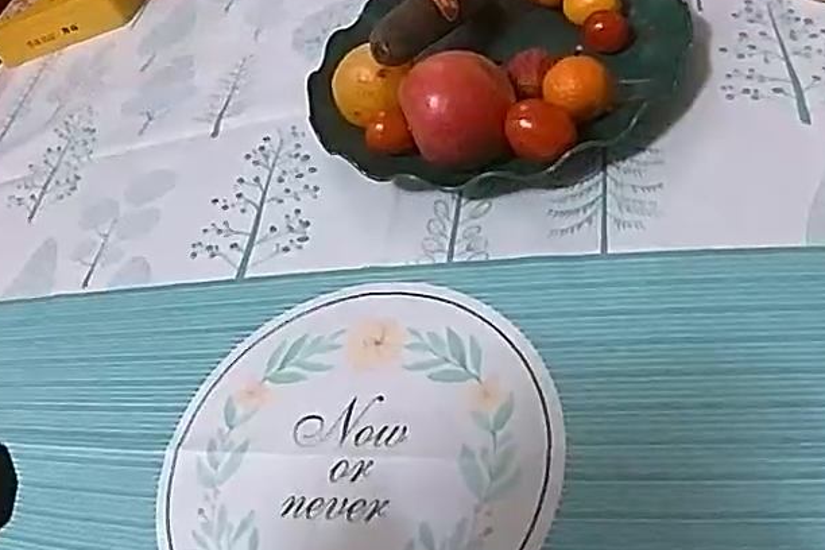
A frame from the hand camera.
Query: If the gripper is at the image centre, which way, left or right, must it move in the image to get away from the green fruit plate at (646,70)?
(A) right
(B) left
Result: B
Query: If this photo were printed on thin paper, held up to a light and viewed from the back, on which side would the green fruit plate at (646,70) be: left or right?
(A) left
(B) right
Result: A
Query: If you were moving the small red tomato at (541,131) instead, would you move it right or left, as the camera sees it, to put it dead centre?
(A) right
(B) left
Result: B
